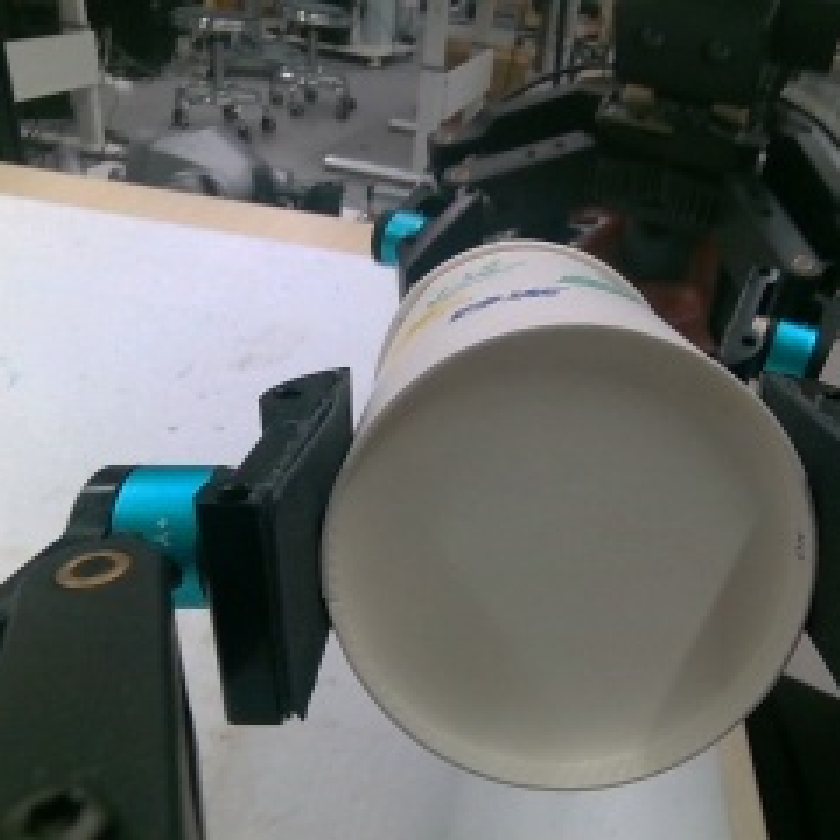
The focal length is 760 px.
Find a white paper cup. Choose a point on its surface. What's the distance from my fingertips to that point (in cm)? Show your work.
Where the fingertips would meet: at (551, 469), depth ≈ 11.4 cm
White paper cup: at (572, 537), depth ≈ 8.4 cm
Ahead = object depth − fingertip depth = 8.4 − 11.4 = -3.0 cm
Right of the fingertips ≈ 0.0 cm
Down from the fingertips ≈ 0.6 cm
Total distance = √(ahead² + right² + down²) = √((-3.0)² + 0.0² + 0.6²) = 3.1 cm
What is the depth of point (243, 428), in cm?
33.7
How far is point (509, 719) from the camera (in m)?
0.087
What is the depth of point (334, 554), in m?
0.083
